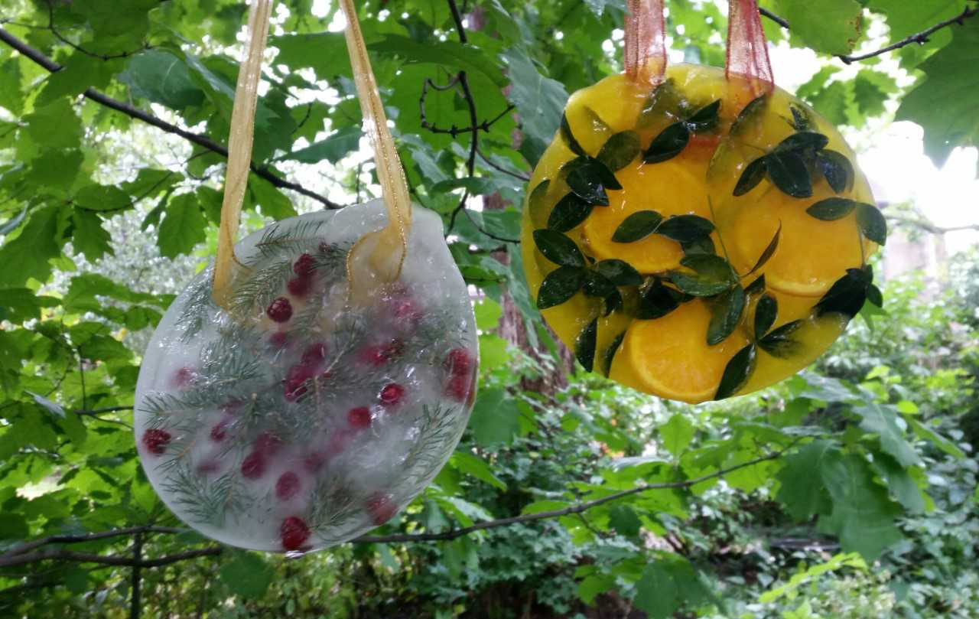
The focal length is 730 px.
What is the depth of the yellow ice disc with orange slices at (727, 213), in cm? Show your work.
Endpoints: (522, 232), (886, 232)
True span ≈ 25.5 cm
Span in the image = 886 − 522 = 364 px
Distance = focal length × true span / span in the image = 730 × 25.5 / 364 = 51.1 cm
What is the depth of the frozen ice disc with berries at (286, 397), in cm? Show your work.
Endpoints: (306, 213), (306, 551)
True span ≈ 23.3 cm
Span in the image = 551 − 213 = 338 px
Distance = focal length × true span / span in the image = 730 × 23.3 / 338 = 50.3 cm
